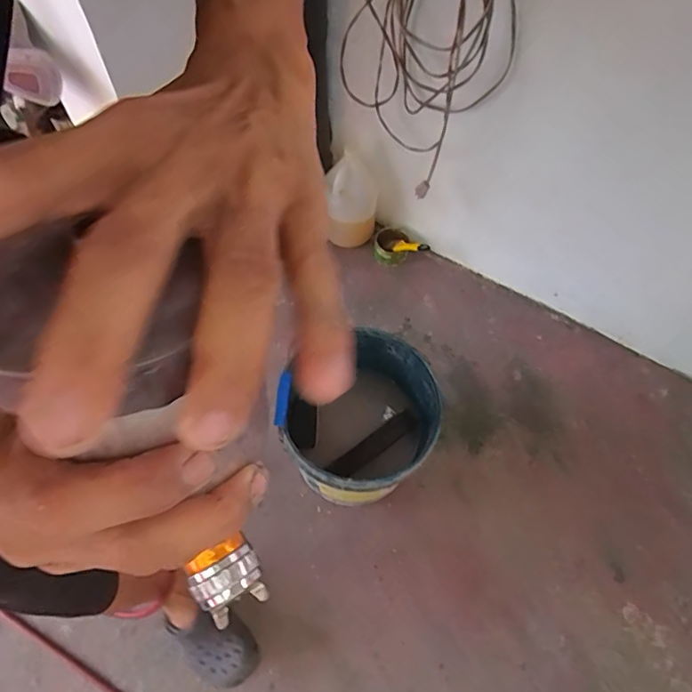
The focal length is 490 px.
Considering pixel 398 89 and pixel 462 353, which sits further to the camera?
pixel 462 353

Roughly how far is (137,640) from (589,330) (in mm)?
1335

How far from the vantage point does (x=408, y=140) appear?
1.242m

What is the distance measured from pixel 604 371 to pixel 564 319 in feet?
0.581

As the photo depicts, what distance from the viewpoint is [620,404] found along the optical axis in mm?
1293

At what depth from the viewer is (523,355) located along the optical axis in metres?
1.339

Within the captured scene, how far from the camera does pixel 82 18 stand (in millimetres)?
841

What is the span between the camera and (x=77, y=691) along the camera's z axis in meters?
0.944

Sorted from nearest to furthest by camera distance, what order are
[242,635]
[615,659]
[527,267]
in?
[242,635] → [615,659] → [527,267]

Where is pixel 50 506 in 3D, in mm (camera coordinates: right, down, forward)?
(-92, 50, 154)

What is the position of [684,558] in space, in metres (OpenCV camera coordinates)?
(0.761, 0.477, 1.111)

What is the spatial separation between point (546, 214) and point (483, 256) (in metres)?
0.246

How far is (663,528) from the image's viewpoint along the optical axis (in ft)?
3.727

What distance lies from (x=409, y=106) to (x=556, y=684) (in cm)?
130.8

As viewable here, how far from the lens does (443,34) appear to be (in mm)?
975

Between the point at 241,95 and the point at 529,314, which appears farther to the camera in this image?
the point at 529,314

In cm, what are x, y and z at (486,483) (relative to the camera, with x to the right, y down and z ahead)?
(33.4, 32.7, 117.8)

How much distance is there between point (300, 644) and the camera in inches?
39.46

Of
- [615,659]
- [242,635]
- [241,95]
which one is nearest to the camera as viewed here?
[241,95]

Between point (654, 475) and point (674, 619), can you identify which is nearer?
point (674, 619)

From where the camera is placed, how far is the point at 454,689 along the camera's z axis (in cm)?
96.7

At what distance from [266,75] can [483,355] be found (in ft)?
3.981

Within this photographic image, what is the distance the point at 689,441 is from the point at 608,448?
21.5 centimetres
